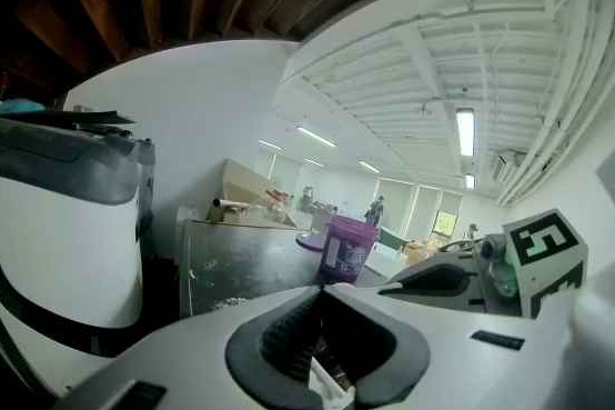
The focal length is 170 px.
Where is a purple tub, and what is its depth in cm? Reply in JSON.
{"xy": [349, 247], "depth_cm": 45.3}
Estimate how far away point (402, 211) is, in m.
4.548
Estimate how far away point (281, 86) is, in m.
2.108
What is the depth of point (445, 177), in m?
3.873
